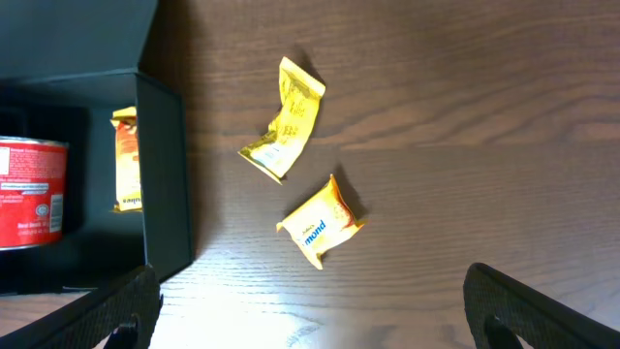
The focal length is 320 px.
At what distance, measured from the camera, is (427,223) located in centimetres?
31.8

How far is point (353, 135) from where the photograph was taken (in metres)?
0.324

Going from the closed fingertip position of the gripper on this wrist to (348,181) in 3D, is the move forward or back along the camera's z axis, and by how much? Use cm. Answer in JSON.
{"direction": "forward", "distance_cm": 22.9}

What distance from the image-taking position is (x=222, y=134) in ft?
1.093

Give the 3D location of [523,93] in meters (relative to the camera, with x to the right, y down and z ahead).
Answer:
(0.217, -0.080, 0.313)

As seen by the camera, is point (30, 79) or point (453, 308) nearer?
point (30, 79)

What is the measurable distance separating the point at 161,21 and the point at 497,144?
14.82 inches

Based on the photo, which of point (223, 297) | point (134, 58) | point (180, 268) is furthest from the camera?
point (223, 297)

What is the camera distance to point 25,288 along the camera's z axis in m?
0.298

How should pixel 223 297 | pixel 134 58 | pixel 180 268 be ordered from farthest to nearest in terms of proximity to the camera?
1. pixel 223 297
2. pixel 180 268
3. pixel 134 58

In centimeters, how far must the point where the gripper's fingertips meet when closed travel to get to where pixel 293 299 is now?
25.0

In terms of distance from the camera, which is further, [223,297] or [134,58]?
[223,297]

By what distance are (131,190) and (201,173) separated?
0.222 feet

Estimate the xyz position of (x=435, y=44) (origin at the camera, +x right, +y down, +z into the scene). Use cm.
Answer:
(13.1, -13.2, 31.9)

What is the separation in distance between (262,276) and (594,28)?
416 mm

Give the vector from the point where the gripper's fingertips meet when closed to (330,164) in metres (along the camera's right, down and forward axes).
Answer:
(0.025, -0.044, 0.230)

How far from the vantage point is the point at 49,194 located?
29.9 cm

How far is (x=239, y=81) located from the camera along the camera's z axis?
0.333 metres

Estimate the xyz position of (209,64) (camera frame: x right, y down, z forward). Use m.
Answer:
(-0.104, -0.116, 0.335)

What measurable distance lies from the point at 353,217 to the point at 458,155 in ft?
0.413

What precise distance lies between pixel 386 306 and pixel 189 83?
1.021 feet

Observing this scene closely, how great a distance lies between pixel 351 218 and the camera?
29.8 cm

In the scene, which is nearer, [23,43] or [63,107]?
[23,43]

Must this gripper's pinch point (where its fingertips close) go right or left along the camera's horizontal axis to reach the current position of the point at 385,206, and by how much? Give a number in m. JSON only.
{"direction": "right", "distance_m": 0.080}

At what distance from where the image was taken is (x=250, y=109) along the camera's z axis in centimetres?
33.1

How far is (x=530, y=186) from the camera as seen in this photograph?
1.021ft

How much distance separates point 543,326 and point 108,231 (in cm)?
38.2
